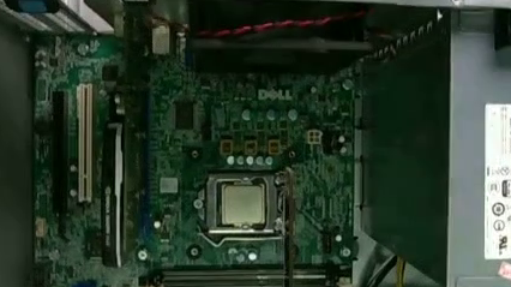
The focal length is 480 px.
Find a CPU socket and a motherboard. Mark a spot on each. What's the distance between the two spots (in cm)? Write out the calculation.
CPU socket: pixel (242, 202), depth ≈ 36.5 cm
Motherboard: pixel (175, 172), depth ≈ 36.6 cm
Offset in the image plane ≈ 5.6 cm
Depth offset = 36.6 - 36.5 = 0.1 cm
Total distance = sqrt(offset in the image plane^2 + depth offset^2) = sqrt(5.6^2 + 0.1^2) = 5.6 cm
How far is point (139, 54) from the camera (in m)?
0.33
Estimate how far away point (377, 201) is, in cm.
34.7
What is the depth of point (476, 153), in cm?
23.7
